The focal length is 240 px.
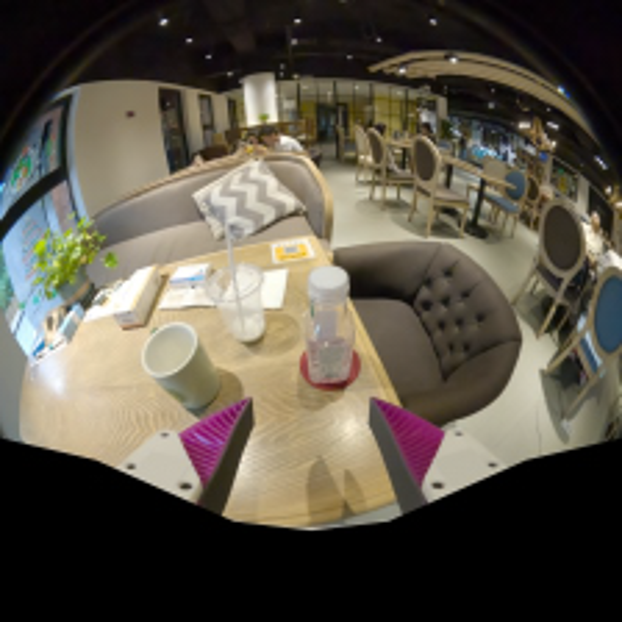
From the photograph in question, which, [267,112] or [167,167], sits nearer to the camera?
[167,167]

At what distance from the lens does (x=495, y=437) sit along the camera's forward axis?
78.3 centimetres

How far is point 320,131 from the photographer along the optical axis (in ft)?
15.37

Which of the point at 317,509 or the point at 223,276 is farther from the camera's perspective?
the point at 223,276

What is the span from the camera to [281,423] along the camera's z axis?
288 millimetres

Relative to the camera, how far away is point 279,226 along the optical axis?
1.14m

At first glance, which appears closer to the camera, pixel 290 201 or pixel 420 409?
pixel 420 409

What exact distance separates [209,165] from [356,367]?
1524 millimetres

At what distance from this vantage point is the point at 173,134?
103.94 inches

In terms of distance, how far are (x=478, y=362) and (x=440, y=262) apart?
350 mm

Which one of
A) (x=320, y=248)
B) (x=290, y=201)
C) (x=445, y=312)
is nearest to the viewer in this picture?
(x=320, y=248)

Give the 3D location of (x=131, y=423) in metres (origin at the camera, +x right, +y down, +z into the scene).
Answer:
(-0.285, 0.180, 0.269)

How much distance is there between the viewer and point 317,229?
1102mm

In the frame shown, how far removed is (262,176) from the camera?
1.13 metres

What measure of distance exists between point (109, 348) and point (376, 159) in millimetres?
2885

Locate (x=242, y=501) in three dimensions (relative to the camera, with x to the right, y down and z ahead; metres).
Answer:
(-0.081, 0.226, 0.209)

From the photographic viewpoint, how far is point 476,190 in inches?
93.41

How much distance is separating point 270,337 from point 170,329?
0.16 metres

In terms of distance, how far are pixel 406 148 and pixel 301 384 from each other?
424.2 cm

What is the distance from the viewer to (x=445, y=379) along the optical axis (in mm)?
588

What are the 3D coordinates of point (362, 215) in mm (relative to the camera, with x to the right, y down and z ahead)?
(556, -1037, 2474)

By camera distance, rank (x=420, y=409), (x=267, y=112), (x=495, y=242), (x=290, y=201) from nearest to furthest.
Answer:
(x=420, y=409), (x=290, y=201), (x=495, y=242), (x=267, y=112)

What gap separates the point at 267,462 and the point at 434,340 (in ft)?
2.05
